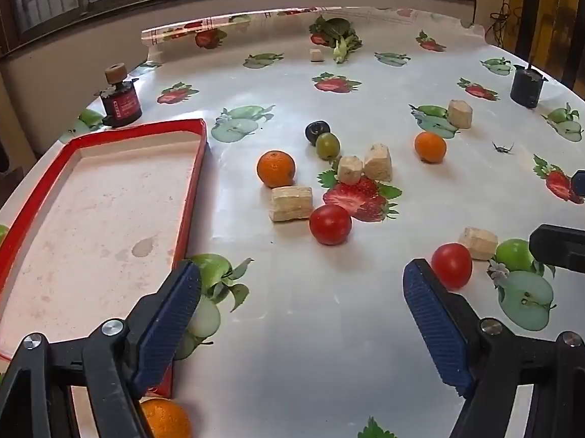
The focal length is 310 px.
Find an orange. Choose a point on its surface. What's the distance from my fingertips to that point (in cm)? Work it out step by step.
Where the fingertips would meet: at (300, 261), depth: about 13.1 cm
Orange: at (276, 166), depth: about 28.3 cm
Forward = object depth - fingertip depth = 28.3 - 13.1 = 15.2 cm
Right of the fingertips: about -2.3 cm
Down from the fingertips: about -4.7 cm
Straight-line distance = sqrt(forward^2 + right^2 + down^2) = sqrt(15.2^2 + (-2.3)^2 + (-4.7)^2) = 16.1 cm
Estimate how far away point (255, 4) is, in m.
1.25
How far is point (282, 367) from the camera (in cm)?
16.8
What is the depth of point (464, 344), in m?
0.07
